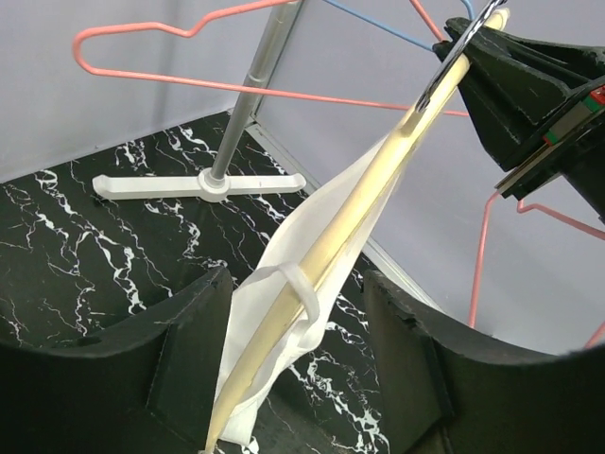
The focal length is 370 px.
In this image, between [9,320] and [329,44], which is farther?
[329,44]

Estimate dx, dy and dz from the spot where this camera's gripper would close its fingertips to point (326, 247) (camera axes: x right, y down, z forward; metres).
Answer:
(0.013, -0.011, 0.031)

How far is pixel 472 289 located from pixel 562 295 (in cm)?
15.4

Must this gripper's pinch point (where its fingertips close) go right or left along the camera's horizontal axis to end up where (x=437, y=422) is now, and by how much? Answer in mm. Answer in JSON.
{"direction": "right", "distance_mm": 28}

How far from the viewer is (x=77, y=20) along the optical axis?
0.424 m

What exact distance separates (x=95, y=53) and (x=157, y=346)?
0.533 m

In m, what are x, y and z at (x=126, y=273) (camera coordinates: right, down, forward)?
(-0.253, 0.062, 0.522)

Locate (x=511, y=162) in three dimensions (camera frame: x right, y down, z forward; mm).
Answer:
(119, -39, 209)

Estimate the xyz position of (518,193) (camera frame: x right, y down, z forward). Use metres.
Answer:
(0.130, -0.023, 0.222)

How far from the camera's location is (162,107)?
0.655 meters

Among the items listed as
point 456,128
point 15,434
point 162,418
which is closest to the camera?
point 15,434

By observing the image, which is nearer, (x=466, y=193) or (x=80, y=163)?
(x=80, y=163)

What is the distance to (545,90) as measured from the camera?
0.180 m

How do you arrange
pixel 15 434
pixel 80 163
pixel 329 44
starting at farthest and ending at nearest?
pixel 329 44 > pixel 80 163 > pixel 15 434

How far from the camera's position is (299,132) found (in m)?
0.833

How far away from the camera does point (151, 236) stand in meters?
0.567

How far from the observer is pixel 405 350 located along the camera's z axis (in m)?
0.094

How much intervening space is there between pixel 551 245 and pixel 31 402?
73.2cm

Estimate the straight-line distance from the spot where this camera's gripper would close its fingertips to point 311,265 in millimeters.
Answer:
32

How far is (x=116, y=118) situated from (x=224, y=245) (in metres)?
0.270

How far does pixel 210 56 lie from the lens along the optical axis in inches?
25.28

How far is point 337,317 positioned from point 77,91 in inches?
20.31

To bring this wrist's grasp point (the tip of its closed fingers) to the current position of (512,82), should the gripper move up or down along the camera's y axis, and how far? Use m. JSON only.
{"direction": "up", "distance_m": 0.097}

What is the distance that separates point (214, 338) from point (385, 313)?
54 mm

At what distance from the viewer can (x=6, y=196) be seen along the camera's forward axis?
508mm

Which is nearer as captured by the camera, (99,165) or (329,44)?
(99,165)

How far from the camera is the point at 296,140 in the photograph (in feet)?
2.772
